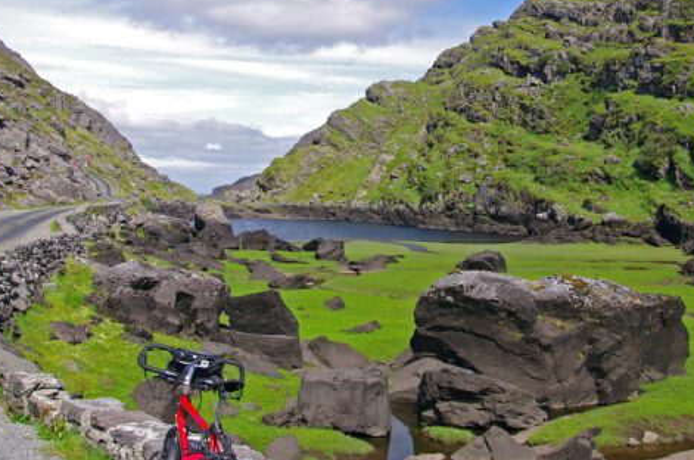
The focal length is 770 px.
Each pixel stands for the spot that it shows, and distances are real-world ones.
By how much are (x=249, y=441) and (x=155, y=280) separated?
50.9ft

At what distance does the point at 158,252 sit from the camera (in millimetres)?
78733

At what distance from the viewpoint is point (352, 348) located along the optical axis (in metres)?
45.8

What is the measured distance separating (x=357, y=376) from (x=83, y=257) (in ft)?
102

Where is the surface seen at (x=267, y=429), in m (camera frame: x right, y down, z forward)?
(-3.12, 7.84, 31.04)

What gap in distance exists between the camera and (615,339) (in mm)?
39463

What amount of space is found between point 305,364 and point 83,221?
1439 inches

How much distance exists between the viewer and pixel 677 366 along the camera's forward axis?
41.5m

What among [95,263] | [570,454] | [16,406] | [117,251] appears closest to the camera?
[16,406]

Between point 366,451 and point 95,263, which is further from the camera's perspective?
point 95,263

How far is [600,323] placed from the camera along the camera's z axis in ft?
131

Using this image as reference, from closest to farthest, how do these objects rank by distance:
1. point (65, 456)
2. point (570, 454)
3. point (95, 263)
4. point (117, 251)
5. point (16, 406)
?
point (65, 456) < point (16, 406) < point (570, 454) < point (95, 263) < point (117, 251)

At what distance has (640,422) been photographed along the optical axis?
113ft

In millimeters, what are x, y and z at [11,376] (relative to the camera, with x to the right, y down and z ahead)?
(-8085, 3506, 18955)

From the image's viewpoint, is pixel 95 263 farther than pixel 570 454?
Yes

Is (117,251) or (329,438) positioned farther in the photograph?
(117,251)

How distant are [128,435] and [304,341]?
31.8 meters

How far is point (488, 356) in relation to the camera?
130 ft

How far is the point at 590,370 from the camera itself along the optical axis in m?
39.5

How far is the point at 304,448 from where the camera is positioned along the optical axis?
2997cm

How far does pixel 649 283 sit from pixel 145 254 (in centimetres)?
5087

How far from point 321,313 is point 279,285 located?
13776 mm

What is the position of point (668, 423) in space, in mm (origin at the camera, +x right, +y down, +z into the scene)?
(14121, 8459, 34252)
